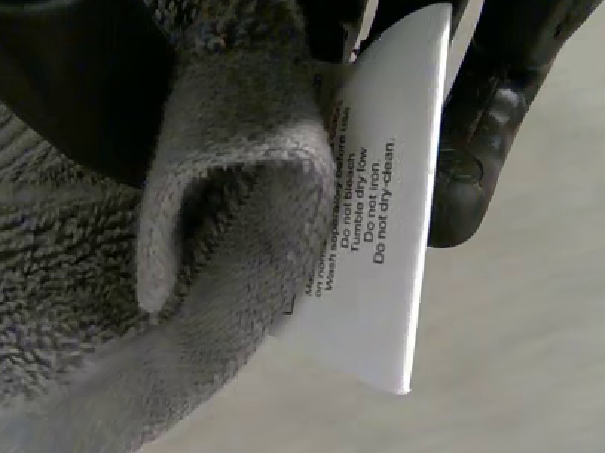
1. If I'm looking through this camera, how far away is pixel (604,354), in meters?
0.511 m
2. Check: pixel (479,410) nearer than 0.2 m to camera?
No
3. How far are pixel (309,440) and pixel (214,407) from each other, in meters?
0.093 m
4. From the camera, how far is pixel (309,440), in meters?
0.531 m
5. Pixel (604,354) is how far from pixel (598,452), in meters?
0.087 m
